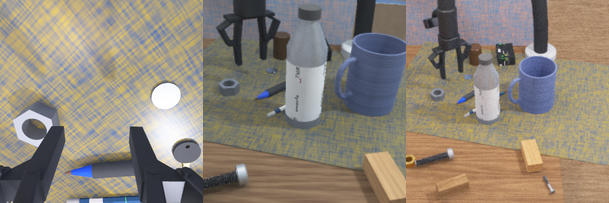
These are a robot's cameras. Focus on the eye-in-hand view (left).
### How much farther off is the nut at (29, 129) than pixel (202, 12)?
Along the optical axis, the nut at (29, 129) is offset behind pixel (202, 12) by 4.0 cm.

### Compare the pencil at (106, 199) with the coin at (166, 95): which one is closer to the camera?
Comparing how far the pencil at (106, 199) and the coin at (166, 95) are from the camera, the nearer is the coin.

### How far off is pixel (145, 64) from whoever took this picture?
From the viewpoint of this photo, pixel (145, 64) is 14.5 cm away.

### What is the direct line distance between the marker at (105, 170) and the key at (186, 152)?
A string stretched from the marker at (105, 170) to the key at (186, 152) would measure 7.7 cm.

